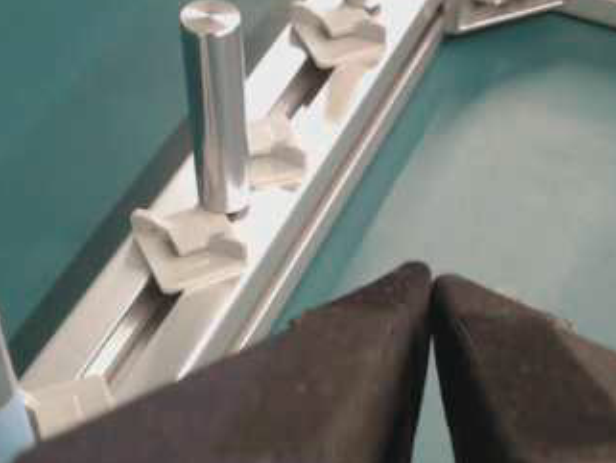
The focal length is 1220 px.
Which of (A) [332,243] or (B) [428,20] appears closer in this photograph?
(A) [332,243]

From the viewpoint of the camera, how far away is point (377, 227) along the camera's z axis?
11.95 inches

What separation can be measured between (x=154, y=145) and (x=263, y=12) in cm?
6.3

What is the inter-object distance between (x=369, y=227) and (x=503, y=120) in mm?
56

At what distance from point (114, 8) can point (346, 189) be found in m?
0.102

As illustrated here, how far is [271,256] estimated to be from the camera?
267 millimetres

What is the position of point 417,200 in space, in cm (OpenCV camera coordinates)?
(2.8, -0.8, 31.0)

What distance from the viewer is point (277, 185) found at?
274mm

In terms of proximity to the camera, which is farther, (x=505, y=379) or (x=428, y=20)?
(x=428, y=20)

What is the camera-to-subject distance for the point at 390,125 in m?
0.322

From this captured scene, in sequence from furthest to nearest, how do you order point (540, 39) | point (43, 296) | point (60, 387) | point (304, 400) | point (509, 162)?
1. point (540, 39)
2. point (509, 162)
3. point (43, 296)
4. point (60, 387)
5. point (304, 400)

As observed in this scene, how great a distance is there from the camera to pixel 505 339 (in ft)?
0.377

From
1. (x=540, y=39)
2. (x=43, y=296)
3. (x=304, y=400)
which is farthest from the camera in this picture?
(x=540, y=39)

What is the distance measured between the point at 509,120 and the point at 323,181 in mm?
69

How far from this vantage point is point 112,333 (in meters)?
0.247

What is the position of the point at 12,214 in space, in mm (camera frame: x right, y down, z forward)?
(-72, -4, 305)

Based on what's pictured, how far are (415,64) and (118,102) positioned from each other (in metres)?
0.081

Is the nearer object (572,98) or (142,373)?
(142,373)

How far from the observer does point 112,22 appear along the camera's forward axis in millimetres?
356

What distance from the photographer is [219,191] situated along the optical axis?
0.260m

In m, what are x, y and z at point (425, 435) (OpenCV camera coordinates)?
(0.025, 0.044, 0.262)

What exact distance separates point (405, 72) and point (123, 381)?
0.128 m

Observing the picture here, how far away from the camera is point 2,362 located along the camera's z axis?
191 millimetres
